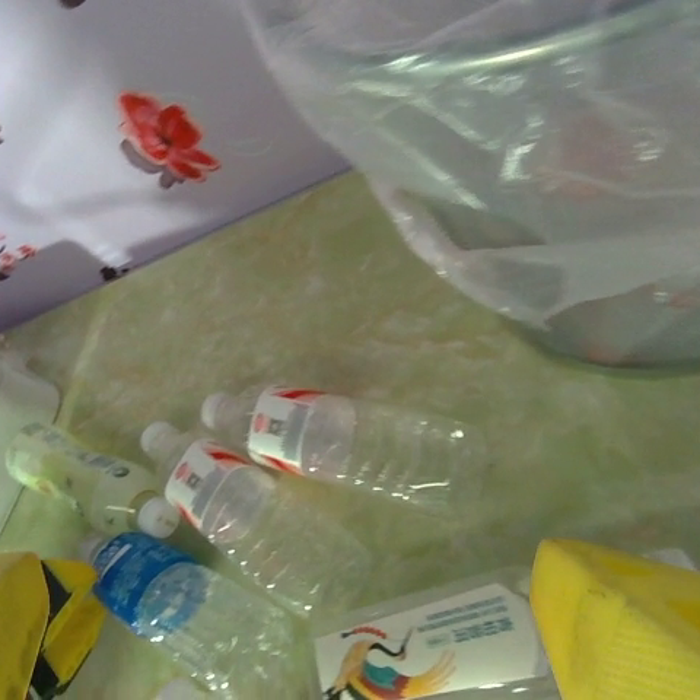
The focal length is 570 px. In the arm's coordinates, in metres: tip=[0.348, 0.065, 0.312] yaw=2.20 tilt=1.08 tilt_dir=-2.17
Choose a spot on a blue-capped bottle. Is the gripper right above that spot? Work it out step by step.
Blue-capped bottle: pixel (219, 630)
Spot straight below the gripper: (582, 652)
Error right in the image ≈ -0.218 m
Error up in the image ≈ 0.021 m
Image right, in the arm's axes = (cos(yaw), sin(yaw)) = (cos(2.20), sin(2.20)) = (-0.589, 0.808)
Image up, in the arm's axes = (-sin(yaw), cos(yaw)) = (-0.808, -0.589)
Move = error right × image right + error up × image up = -0.218 × (-0.589, 0.808) + 0.021 × (-0.808, -0.589) = (0.111, -0.189) m
Target = tip + move = (0.348, 0.065) + (0.111, -0.189) = (0.459, -0.124) m
Distance to move = √(0.111² + (-0.189)²) = 0.219 m
Lined up (within 0.02 m)? 0.219 ≥ 0.02, so no
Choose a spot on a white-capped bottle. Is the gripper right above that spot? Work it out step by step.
White-capped bottle: pixel (290, 547)
Spot straight below the gripper: (582, 652)
Error right in the image ≈ -0.180 m
Error up in the image ≈ 0.079 m
Image right, in the arm's axes = (cos(yaw), sin(yaw)) = (cos(2.20), sin(2.20)) = (-0.589, 0.808)
Image up, in the arm's axes = (-sin(yaw), cos(yaw)) = (-0.808, -0.589)
Move = error right × image right + error up × image up = -0.180 × (-0.589, 0.808) + 0.079 × (-0.808, -0.589) = (0.042, -0.192) m
Target = tip + move = (0.348, 0.065) + (0.042, -0.192) = (0.390, -0.127) m
Distance to move = √(0.042² + (-0.192)²) = 0.197 m
Lined up (within 0.02 m)? 0.197 ≥ 0.02, so no
